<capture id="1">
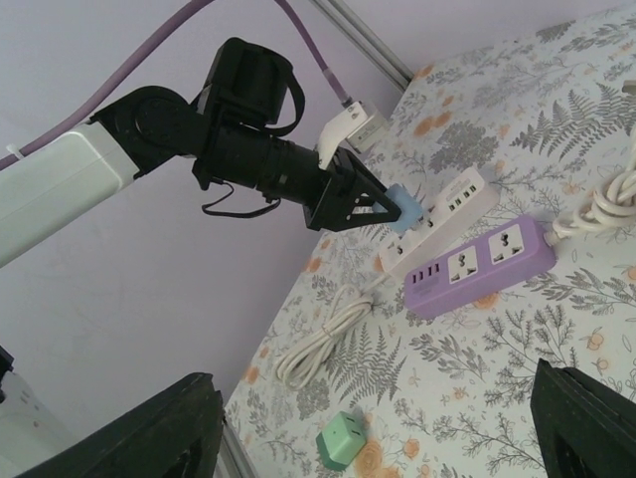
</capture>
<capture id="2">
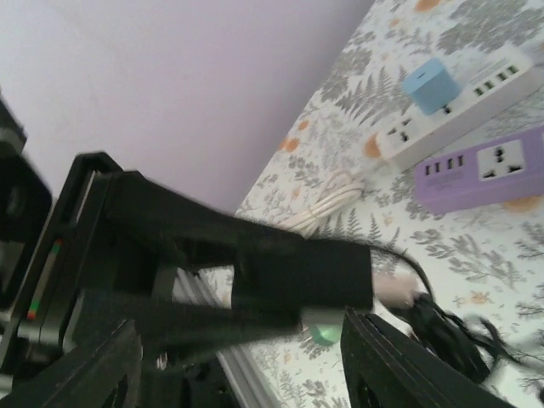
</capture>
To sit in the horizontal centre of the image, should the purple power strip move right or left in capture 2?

left

